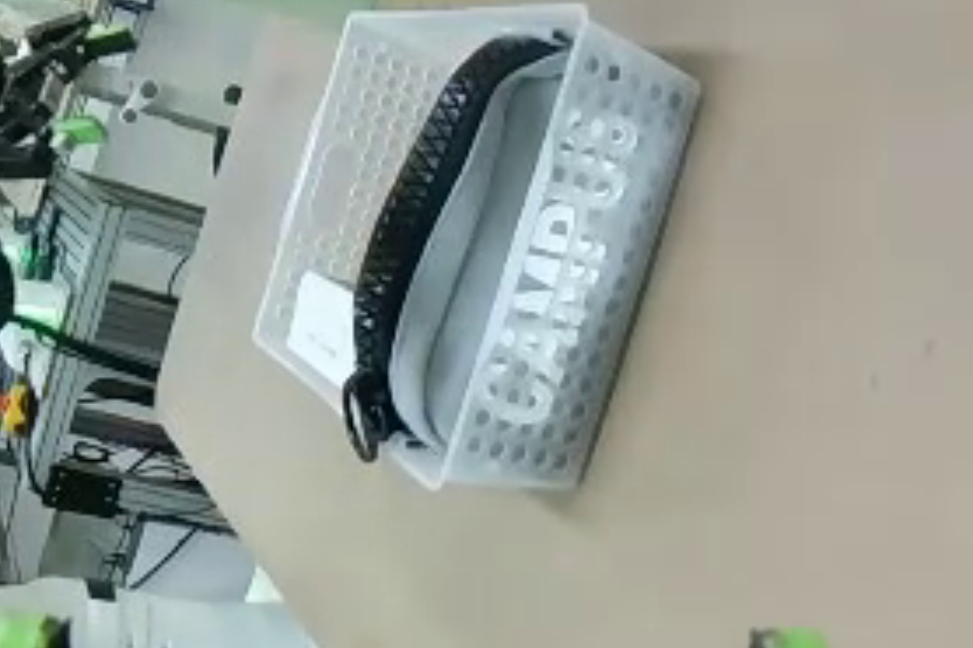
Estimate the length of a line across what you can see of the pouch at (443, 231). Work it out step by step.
Actual size ≈ 20.2 cm
Endpoints: (370, 462), (505, 38)
Size in the image = sqrt((505 - 370)^2 + (462 - 38)^2) = 445 px
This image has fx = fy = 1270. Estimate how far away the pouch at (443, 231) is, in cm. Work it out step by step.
Distance from the camera = focal length * actual size / size in the image = 1270 * 20.2 / 445 = 57.6 cm
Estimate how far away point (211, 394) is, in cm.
109.4
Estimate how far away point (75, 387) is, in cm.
246.5
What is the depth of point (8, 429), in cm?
259.4
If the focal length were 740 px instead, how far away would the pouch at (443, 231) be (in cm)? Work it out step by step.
Distance from the camera = focal length * actual size / size in the image = 740 * 20.2 / 445 = 33.6 cm
